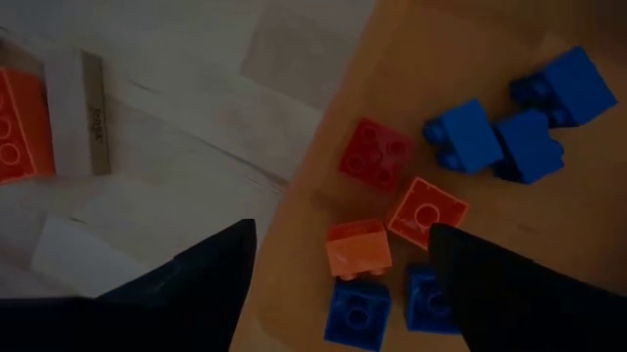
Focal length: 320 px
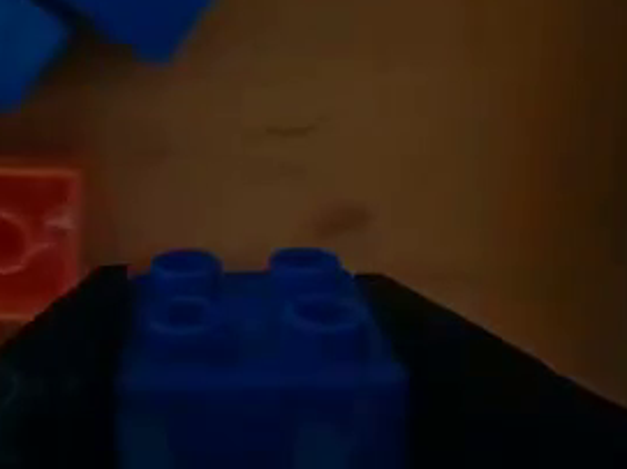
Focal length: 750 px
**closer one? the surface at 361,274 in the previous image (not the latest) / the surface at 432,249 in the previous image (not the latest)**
Should be the surface at 432,249 in the previous image (not the latest).

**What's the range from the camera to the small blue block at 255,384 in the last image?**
Its depth is about 80mm.

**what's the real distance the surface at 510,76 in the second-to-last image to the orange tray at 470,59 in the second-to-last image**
24mm

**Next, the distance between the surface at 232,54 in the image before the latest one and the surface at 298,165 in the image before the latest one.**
I'd say 78mm.

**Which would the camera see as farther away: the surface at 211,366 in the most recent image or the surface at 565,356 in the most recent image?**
The surface at 565,356 in the most recent image is further away.

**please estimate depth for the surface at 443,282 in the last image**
Around 193mm.

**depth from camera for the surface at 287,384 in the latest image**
That's 80mm.

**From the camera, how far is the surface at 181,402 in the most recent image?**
I'd say 78mm.

